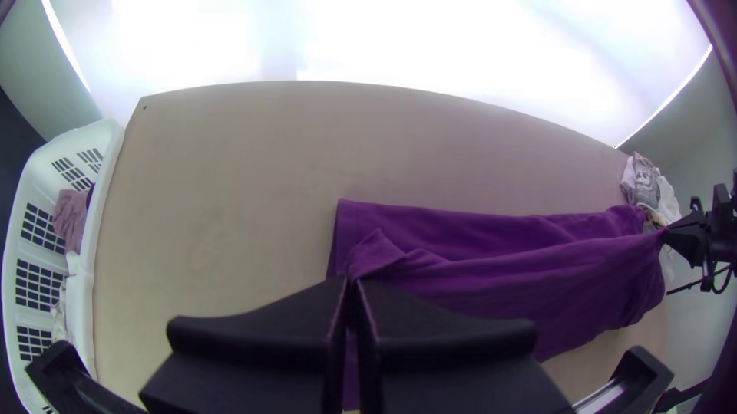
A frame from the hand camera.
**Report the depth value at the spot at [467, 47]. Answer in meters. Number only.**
0.445

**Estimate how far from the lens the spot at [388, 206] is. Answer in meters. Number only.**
0.245

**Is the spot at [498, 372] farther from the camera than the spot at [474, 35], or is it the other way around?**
spot at [474, 35]

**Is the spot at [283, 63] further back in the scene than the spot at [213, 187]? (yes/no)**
yes

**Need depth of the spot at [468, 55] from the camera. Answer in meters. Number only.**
0.466

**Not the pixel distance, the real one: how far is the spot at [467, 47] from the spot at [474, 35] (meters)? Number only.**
0.033

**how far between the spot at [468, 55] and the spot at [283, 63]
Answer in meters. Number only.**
0.406

